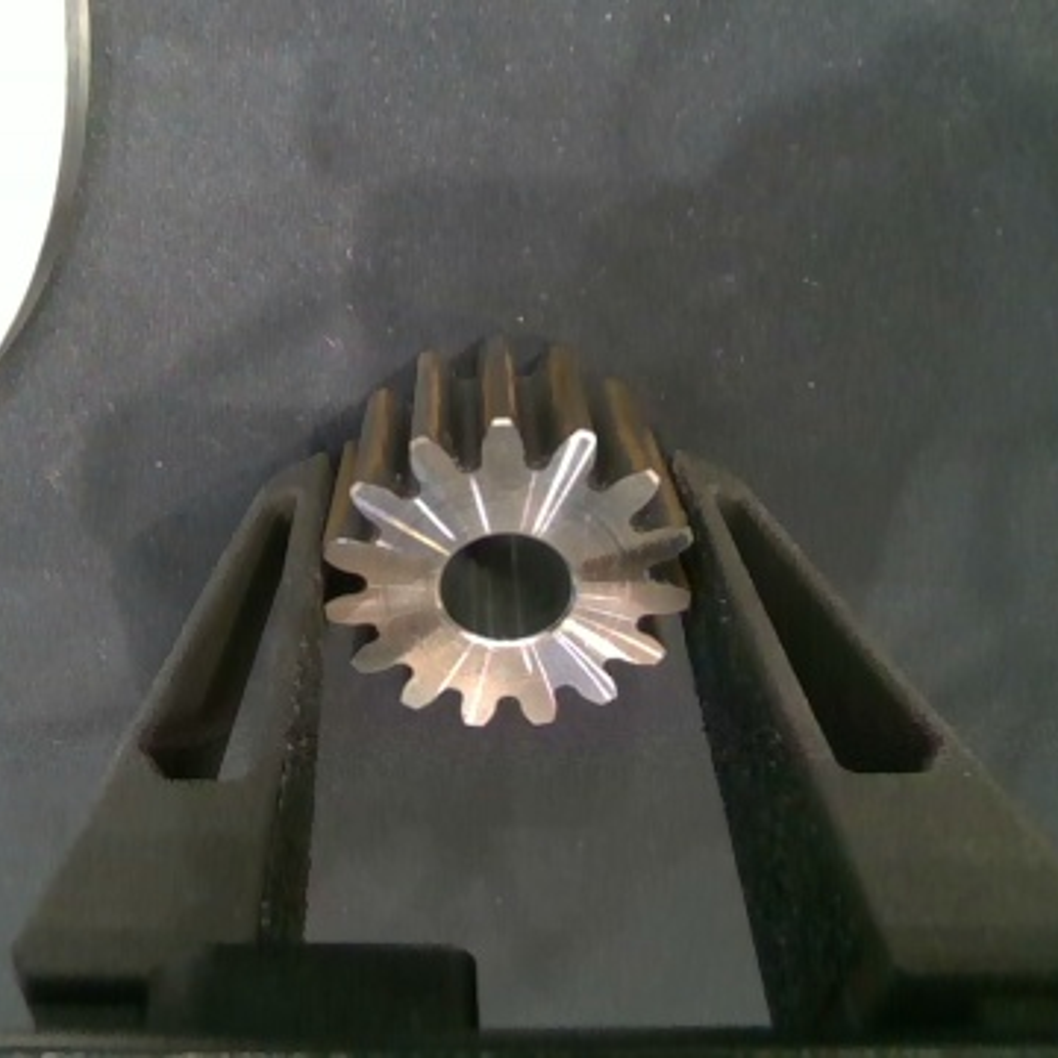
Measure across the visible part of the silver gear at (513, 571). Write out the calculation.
Real size: about 3.4 cm
Endpoints: (348, 571), (648, 571)
Apparent size = 648 - 348 = 300 px
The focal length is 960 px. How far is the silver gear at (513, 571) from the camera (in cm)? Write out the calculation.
Depth = focal length * real size / apparent size = 960 * 3.4 / 300 = 10.9 cm
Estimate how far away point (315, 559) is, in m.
0.105
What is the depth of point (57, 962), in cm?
6.4
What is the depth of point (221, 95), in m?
0.104
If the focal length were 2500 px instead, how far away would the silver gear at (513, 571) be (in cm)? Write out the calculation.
Depth = focal length * real size / apparent size = 2500 * 3.4 / 300 = 28.3 cm
